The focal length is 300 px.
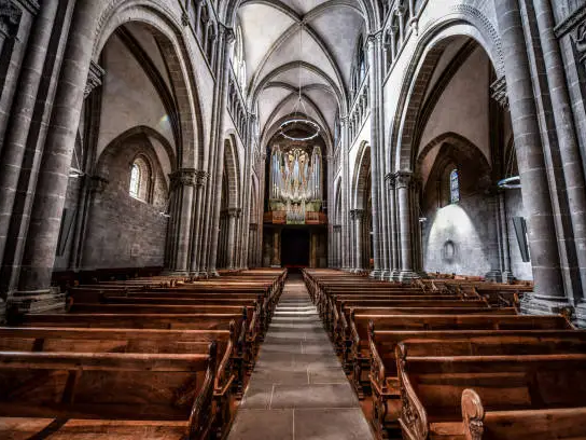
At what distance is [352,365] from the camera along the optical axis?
374 centimetres

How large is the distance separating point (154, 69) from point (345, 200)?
45.3ft

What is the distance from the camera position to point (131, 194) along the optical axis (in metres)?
17.0

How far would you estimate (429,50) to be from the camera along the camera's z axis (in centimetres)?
879

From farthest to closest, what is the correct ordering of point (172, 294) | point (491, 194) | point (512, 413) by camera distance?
point (491, 194)
point (172, 294)
point (512, 413)

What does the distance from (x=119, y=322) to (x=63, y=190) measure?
92.1 inches

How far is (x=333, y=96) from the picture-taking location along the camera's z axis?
981 inches

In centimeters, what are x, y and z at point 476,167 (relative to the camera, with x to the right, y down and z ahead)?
(962, -273, 1530)

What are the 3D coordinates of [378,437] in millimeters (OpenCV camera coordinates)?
(696, 1756, 2386)

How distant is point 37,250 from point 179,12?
8193 mm

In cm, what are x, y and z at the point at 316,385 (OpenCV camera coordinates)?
(27, 190, 341)

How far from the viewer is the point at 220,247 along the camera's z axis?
23.4 meters

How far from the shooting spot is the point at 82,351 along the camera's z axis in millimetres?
2307

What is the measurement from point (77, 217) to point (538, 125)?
16022 millimetres

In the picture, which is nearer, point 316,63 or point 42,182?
point 42,182

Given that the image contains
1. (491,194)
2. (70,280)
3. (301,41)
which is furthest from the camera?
(301,41)

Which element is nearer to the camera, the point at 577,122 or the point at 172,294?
the point at 577,122

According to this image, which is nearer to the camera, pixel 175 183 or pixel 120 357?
pixel 120 357

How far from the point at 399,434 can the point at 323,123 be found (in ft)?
89.6

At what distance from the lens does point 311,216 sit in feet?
88.7

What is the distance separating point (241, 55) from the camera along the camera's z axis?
1800 centimetres

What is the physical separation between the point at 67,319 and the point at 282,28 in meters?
20.5

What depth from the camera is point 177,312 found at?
12.7 ft
